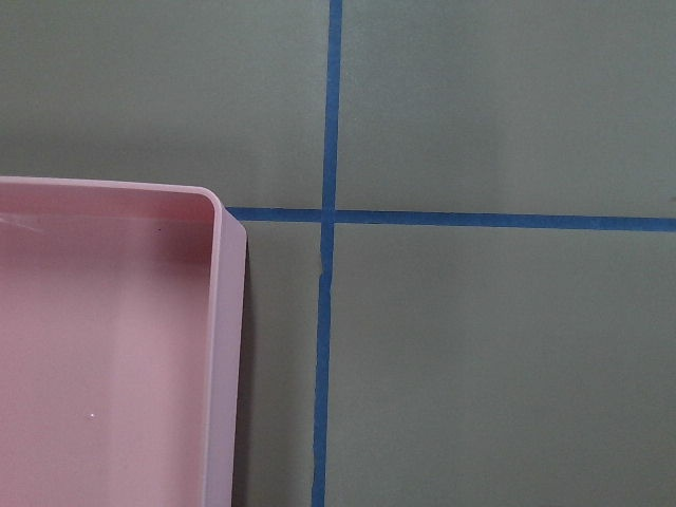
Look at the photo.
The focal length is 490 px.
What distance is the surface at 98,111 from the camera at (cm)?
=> 39.3 cm.
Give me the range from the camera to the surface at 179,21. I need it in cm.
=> 39.3 cm.
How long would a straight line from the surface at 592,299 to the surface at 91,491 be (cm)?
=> 41.2 cm.
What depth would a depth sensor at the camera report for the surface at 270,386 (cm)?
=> 37.9 cm.
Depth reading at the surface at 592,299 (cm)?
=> 37.3 cm.
